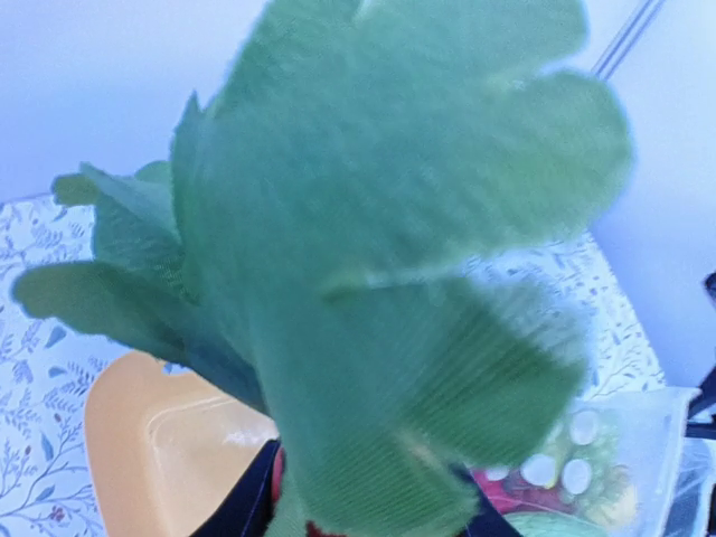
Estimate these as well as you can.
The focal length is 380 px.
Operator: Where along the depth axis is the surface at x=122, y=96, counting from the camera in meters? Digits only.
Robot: 0.350
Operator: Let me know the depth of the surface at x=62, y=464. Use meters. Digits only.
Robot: 0.258
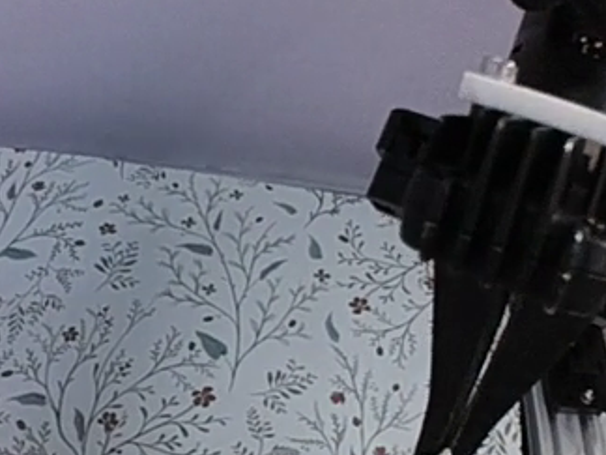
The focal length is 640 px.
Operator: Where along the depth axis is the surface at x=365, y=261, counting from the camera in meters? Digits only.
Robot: 0.600
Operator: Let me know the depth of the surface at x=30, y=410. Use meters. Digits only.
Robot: 0.445
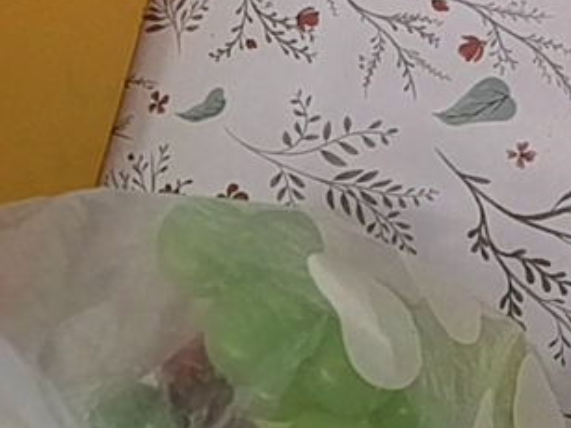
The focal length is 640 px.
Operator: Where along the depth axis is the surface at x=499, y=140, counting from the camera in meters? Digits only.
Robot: 0.251
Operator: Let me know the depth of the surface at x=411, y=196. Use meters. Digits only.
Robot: 0.263
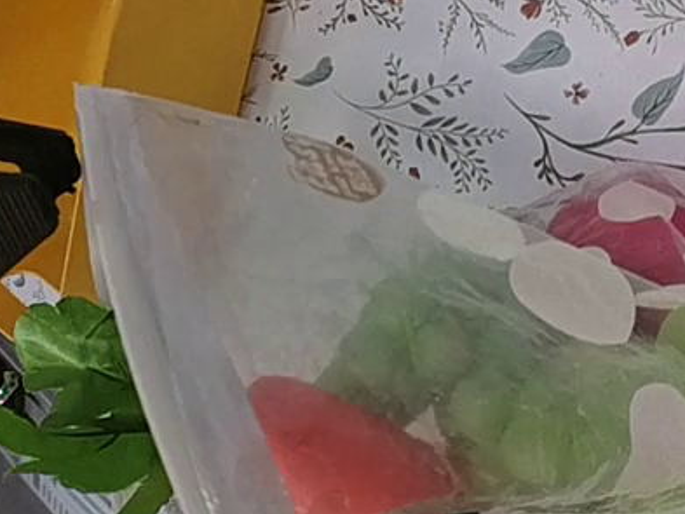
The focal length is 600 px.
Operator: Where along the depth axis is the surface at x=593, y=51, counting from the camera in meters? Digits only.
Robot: 0.248
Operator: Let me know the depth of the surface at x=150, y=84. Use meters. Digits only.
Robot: 0.281
